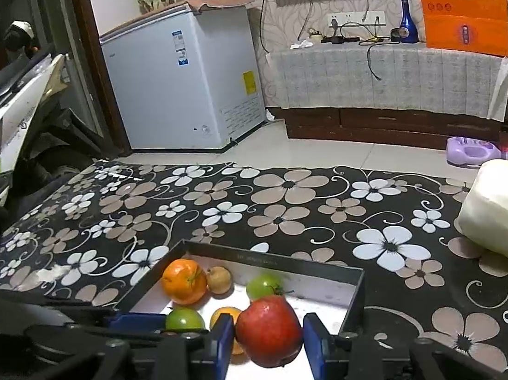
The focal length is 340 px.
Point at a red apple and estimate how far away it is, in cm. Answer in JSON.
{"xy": [266, 329], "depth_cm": 13.0}
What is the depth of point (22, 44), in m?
0.915
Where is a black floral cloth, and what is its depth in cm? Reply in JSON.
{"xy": [90, 242], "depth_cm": 43.4}
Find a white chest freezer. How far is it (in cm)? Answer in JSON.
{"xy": [182, 67], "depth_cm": 164.8}
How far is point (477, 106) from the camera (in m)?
1.271
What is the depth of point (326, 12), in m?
1.688
